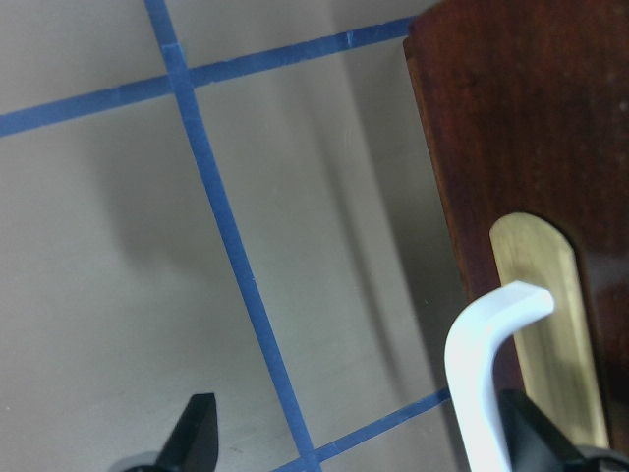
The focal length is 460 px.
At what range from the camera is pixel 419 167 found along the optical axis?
11.37 inches

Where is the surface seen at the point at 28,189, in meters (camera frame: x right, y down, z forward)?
(-0.145, -0.024, 0.228)

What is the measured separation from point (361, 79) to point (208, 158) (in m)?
0.102

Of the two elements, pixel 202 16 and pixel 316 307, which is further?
pixel 316 307

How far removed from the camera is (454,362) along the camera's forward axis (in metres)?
0.156

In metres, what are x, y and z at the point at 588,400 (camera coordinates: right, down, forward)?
(0.093, 0.056, 0.156)

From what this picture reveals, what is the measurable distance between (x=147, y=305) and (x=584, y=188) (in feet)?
0.704

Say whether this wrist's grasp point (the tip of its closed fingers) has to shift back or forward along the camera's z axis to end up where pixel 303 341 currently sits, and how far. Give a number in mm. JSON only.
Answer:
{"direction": "forward", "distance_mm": 121}

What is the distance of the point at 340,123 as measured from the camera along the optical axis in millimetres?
270

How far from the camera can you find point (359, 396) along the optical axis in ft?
0.974

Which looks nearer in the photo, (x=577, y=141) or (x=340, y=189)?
(x=577, y=141)

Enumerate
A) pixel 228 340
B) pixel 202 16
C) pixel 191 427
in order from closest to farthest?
pixel 191 427, pixel 202 16, pixel 228 340

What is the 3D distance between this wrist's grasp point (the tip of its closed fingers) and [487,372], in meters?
0.047

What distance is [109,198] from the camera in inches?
9.43

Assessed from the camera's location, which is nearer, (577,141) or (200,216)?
(577,141)

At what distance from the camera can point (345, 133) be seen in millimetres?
272

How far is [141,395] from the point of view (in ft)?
0.842

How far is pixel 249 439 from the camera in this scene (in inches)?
10.97

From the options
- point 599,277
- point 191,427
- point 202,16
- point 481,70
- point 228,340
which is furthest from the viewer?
point 228,340

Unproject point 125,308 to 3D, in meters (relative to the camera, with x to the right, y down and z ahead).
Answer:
(-0.105, 0.038, 0.248)

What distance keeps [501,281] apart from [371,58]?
0.512 feet

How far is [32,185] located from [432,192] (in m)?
0.227

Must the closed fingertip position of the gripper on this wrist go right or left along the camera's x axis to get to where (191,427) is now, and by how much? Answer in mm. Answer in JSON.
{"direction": "left", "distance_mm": 47}

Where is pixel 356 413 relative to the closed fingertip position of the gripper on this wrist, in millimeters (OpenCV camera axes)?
(13, 57, 137)

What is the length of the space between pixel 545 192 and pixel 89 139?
0.213 m

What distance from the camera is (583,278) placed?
15.2 centimetres

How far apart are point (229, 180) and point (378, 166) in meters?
0.091
